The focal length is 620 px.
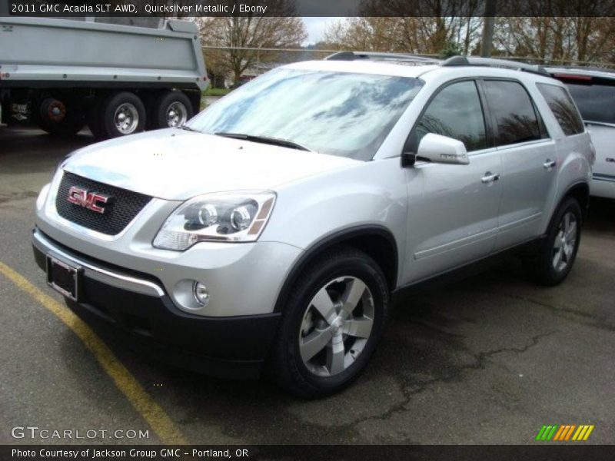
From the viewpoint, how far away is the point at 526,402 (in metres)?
3.39

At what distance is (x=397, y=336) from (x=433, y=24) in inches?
906

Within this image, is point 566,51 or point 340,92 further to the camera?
point 566,51

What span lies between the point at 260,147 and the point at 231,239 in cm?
95

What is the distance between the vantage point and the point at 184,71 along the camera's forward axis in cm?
1262

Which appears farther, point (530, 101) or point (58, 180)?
point (530, 101)

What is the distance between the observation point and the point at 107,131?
1124 centimetres

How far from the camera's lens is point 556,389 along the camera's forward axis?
3553 mm

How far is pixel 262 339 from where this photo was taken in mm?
2814

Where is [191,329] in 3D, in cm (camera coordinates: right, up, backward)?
(-51, -44, -273)

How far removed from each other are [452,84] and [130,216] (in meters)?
2.28

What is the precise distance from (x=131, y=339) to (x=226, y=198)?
32.1 inches

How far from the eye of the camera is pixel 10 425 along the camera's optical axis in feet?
9.39

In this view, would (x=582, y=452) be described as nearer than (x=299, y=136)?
Yes

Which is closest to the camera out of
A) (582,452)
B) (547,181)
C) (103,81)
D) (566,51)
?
(582,452)

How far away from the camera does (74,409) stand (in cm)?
301

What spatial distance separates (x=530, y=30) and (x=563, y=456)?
23203 mm

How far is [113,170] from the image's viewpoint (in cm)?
315

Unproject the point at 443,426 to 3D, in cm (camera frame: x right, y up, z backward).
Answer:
(68, -98, -309)

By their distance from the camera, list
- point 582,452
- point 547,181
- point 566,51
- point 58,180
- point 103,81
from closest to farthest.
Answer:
point 582,452 → point 58,180 → point 547,181 → point 103,81 → point 566,51

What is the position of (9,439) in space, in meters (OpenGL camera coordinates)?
(-1.33, -0.93, -2.77)

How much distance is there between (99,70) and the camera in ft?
35.6

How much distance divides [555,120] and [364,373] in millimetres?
2856
